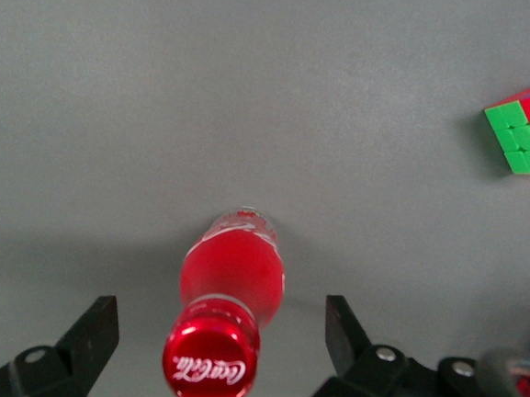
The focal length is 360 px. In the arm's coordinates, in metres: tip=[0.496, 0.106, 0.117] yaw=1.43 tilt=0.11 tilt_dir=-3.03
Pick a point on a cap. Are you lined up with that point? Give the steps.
Cap: pixel (212, 361)
Going straight down, the gripper lands at: (218, 302)
Gap right in the image ~ 0.004 m
Gap up in the image ~ 0.002 m
Image right, in the arm's axes = (cos(yaw), sin(yaw)) = (cos(1.43), sin(1.43)) = (0.140, 0.990)
Image up, in the arm's axes = (-sin(yaw), cos(yaw)) = (-0.990, 0.140)
Move = gap right * image right + gap up * image up = 0.004 * (0.140, 0.990) + 0.002 * (-0.990, 0.140) = (-0.001, 0.004) m
Goal = tip + move = (0.496, 0.106) + (-0.001, 0.004) = (0.495, 0.110) m
Length of the move = sqrt((-0.001)**2 + 0.004**2) = 0.004 m
Lined up (within 0.02 m)? 0.004 < 0.02, so yes
